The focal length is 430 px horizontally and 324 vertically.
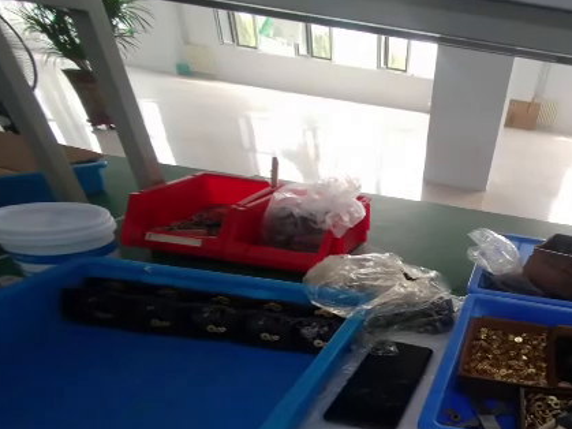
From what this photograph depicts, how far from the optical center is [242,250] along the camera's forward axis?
2.433 feet

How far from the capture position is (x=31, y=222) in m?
0.732

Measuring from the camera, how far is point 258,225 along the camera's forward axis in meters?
0.791

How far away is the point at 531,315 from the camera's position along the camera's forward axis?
18.78 inches

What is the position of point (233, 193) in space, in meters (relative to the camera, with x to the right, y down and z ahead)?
(-0.094, -0.050, 1.045)

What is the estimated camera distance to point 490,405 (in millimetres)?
384

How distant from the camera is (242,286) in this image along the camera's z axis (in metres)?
0.606

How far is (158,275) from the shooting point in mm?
647

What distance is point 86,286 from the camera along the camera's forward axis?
0.661 m

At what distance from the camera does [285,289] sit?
583mm

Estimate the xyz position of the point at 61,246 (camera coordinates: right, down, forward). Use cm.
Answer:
(-26.7, 6.7, 72.7)
